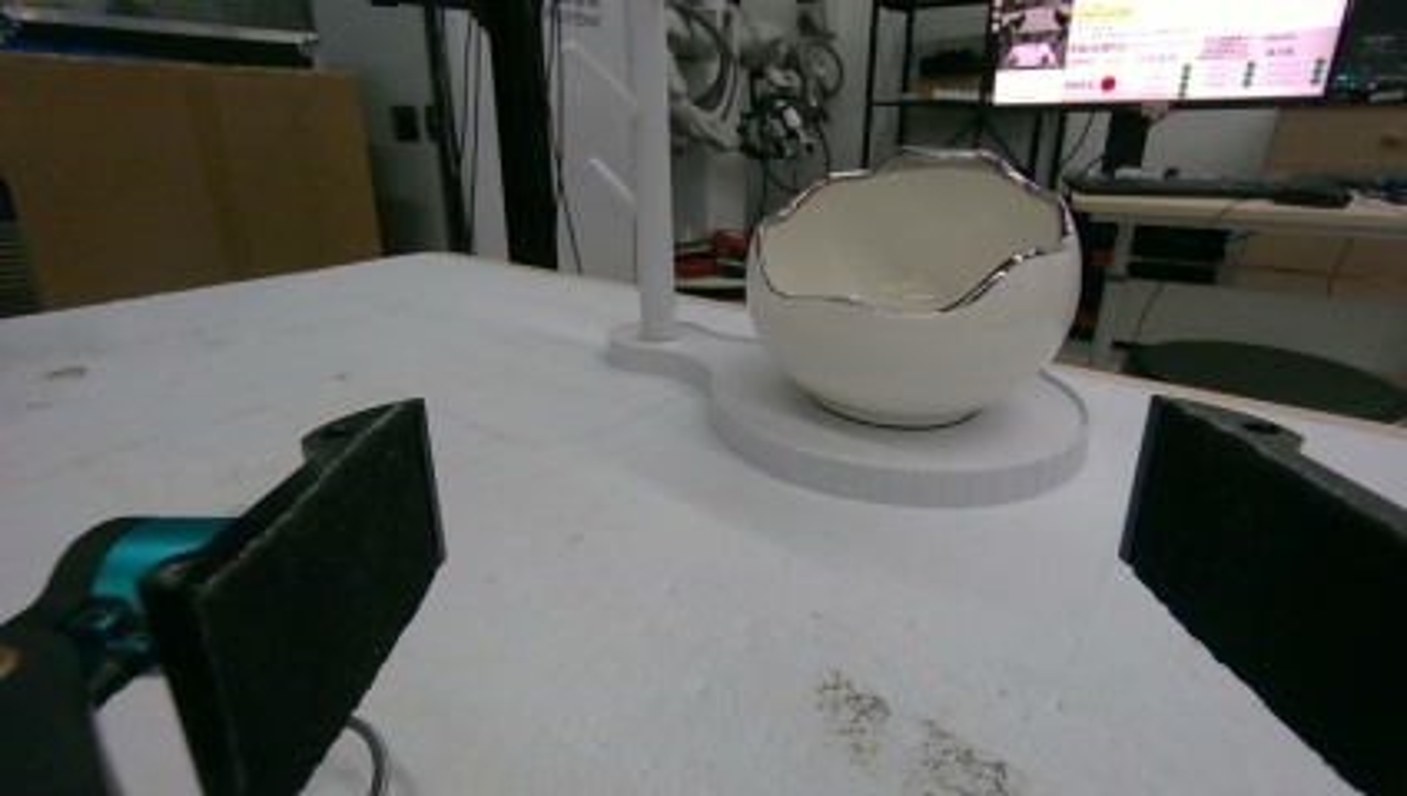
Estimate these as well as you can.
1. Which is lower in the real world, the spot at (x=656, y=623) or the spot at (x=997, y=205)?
The spot at (x=656, y=623)
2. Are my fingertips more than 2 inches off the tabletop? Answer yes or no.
Yes
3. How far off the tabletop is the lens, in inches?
Approx. 5.3 inches
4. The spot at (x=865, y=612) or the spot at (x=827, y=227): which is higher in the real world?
The spot at (x=827, y=227)
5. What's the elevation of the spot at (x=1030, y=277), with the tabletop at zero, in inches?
Approx. 3.1 inches
